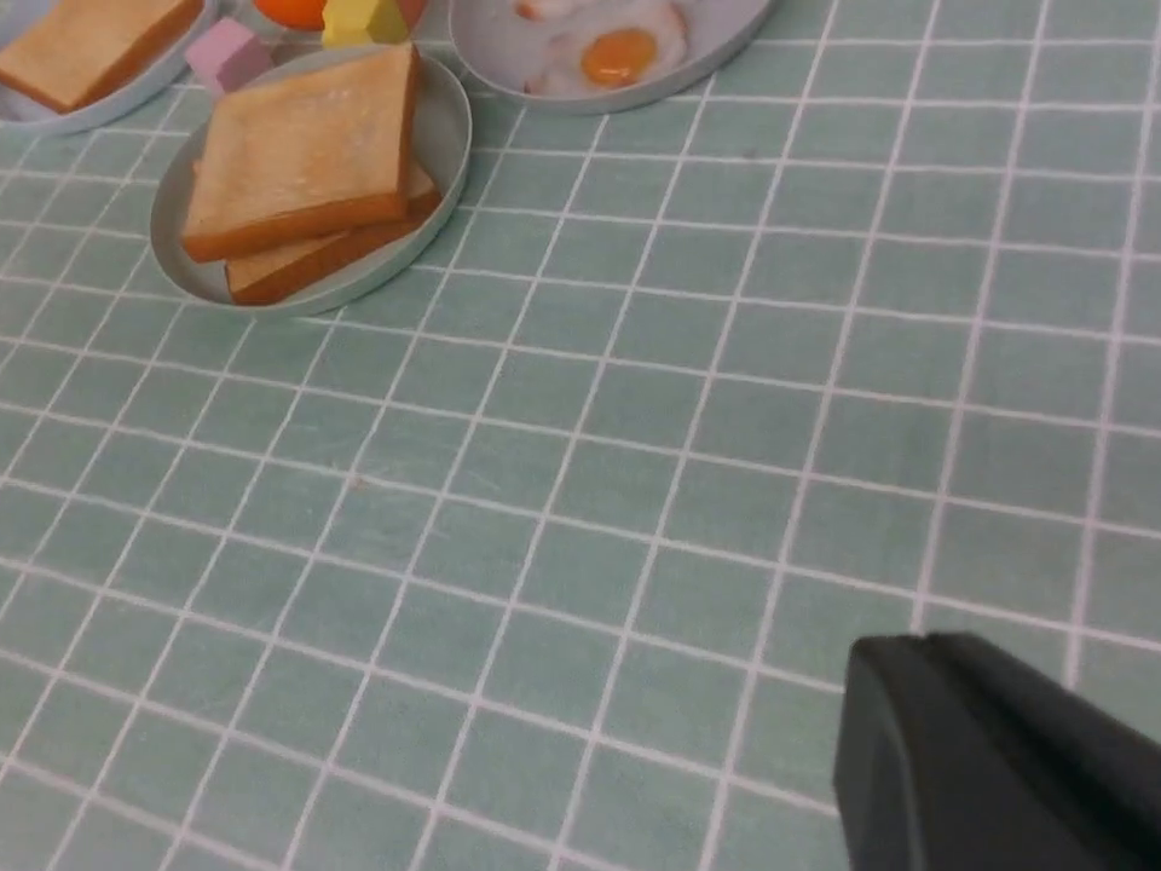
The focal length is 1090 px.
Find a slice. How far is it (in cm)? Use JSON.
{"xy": [307, 149], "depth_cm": 54.9}
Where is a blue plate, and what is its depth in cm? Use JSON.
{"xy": [1, 101], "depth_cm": 75.1}
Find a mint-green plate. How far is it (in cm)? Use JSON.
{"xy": [442, 119], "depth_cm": 59.3}
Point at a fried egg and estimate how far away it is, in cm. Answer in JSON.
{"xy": [619, 46], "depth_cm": 57.8}
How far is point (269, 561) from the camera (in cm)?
48.2
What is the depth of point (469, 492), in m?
0.467
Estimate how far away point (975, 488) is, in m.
0.398
